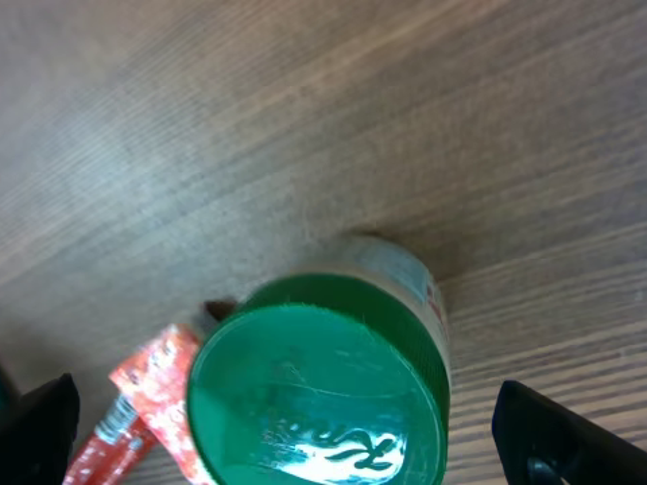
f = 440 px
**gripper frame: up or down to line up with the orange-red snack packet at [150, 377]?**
Down

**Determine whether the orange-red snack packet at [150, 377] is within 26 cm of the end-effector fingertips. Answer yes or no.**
Yes

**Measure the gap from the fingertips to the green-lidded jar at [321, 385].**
Approx. 1.0 cm

